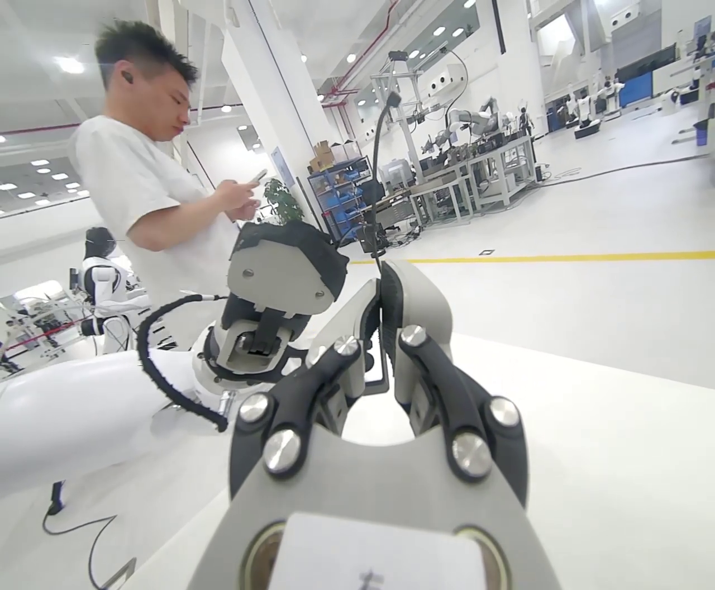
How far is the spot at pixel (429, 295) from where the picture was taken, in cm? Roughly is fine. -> about 10 centimetres
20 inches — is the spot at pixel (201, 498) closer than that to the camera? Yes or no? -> no
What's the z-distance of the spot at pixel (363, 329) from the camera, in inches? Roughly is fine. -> about 4 inches
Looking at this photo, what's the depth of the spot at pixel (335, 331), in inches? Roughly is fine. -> about 4 inches
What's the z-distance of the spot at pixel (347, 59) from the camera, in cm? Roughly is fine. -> about 581 centimetres
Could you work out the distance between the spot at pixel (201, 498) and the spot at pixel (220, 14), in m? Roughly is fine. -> about 5.69 metres
